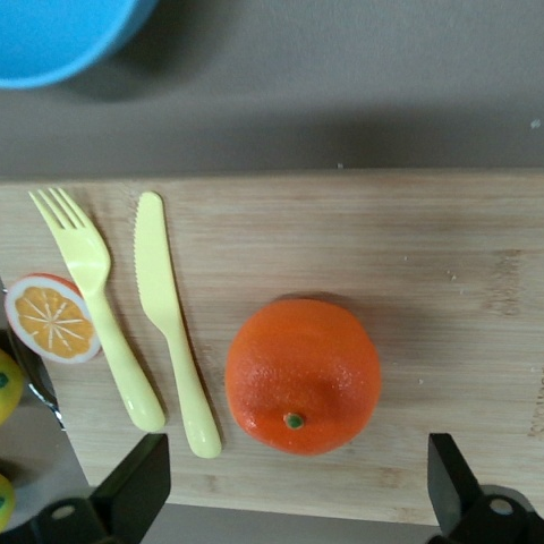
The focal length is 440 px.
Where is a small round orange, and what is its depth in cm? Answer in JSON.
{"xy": [303, 376], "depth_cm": 18.7}
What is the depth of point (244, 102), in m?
0.202
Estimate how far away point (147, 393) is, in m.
0.265
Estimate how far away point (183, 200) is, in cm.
21.4
